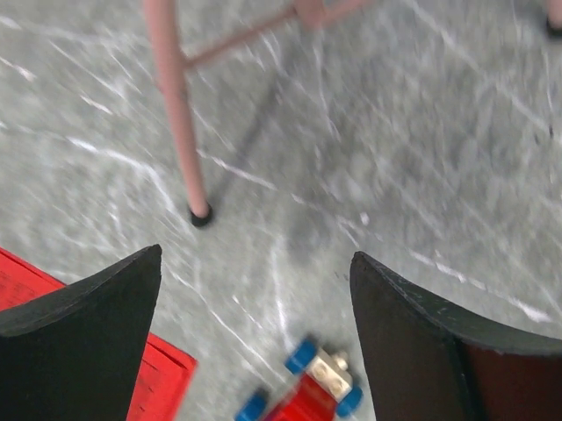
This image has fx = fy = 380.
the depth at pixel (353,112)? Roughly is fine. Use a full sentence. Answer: In this image, the depth of pixel (353,112) is roughly 31 cm.
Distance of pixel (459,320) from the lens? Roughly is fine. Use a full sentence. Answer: The depth at pixel (459,320) is 8 cm.
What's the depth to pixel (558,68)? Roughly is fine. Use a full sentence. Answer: Pixel (558,68) appears at a camera distance of 28 cm.
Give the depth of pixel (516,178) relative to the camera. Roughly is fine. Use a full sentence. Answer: Pixel (516,178) has a depth from the camera of 28 cm.
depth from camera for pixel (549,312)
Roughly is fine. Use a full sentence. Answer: Pixel (549,312) lies at roughly 28 cm from the camera.
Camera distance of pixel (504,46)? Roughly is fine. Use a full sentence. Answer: Seen from the camera, pixel (504,46) lies at a depth of 29 cm.
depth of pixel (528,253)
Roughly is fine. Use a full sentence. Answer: The distance from the camera to pixel (528,253) is 28 cm.
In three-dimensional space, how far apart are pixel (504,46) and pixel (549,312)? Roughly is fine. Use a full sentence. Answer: The estimated distance from pixel (549,312) to pixel (504,46) is 20 cm.
